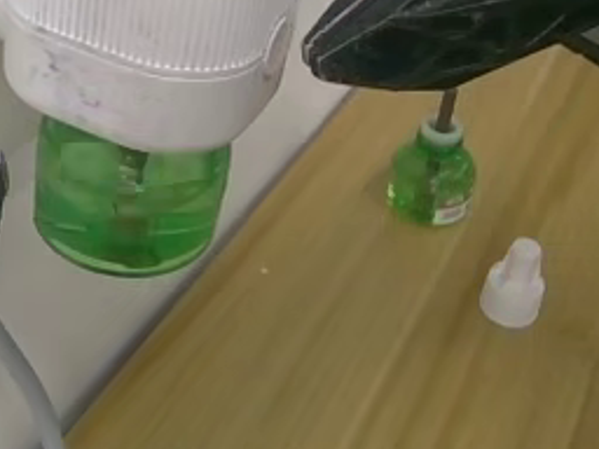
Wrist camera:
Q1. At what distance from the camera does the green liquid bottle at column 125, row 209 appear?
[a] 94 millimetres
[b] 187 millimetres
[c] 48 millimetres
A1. [b]

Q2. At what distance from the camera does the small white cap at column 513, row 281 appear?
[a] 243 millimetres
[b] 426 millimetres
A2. [b]

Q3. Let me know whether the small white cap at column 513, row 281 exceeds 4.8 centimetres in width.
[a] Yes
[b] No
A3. [b]

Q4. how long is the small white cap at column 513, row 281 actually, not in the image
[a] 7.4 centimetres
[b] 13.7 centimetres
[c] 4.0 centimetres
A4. [c]

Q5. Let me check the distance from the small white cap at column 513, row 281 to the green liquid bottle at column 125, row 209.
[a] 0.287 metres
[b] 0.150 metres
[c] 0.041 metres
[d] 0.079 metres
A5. [a]

